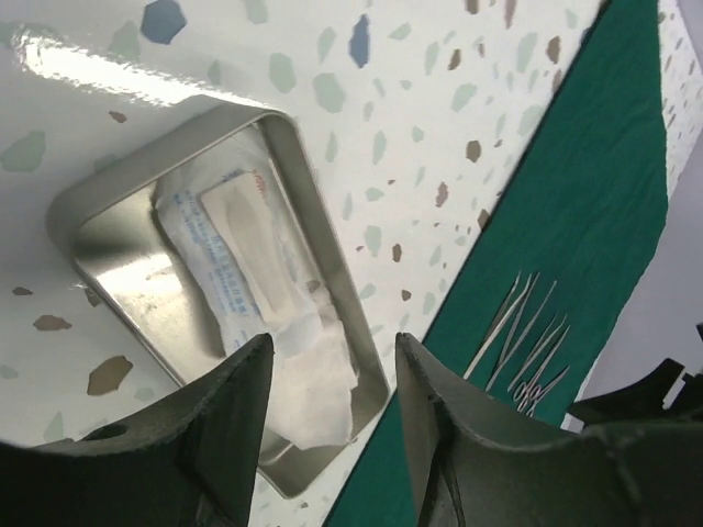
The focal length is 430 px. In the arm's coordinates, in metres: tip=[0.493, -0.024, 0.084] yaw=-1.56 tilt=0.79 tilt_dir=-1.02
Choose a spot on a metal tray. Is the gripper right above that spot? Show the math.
Metal tray: pixel (103, 225)
Spot straight below the gripper: (251, 277)
Offset right in the image: about -0.049 m
Offset up in the image: about 0.034 m
Image right, in the arm's axes = (cos(yaw), sin(yaw)) = (cos(-1.56), sin(-1.56)) = (0.011, -1.000)
Image up, in the arm's axes = (-sin(yaw), cos(yaw)) = (1.000, 0.011)
Move = offset right * image right + offset up * image up = -0.049 * (0.011, -1.000) + 0.034 * (1.000, 0.011) = (0.033, 0.049) m
New position = tip + move = (0.493, -0.024) + (0.033, 0.049) = (0.526, 0.025) m
Distance to move = sqrt(0.033^2 + 0.049^2) = 0.059 m
Lined up (within 0.02 m)? 0.059 >= 0.02, so no
